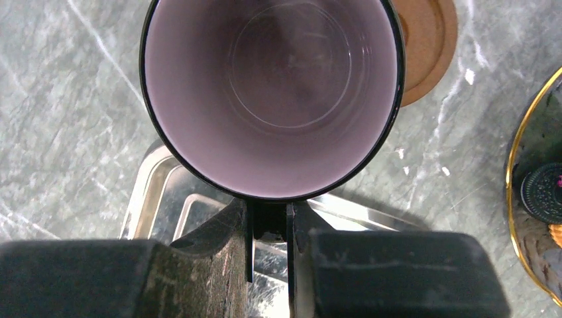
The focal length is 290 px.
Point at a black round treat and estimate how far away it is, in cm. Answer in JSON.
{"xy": [545, 192], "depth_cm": 21.0}
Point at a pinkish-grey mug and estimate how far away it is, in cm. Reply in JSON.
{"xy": [272, 99], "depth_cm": 16.5}
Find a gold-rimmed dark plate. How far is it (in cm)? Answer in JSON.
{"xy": [523, 166], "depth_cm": 22.7}
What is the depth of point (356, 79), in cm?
13.2
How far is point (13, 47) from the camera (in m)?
0.23
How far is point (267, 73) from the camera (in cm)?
16.4
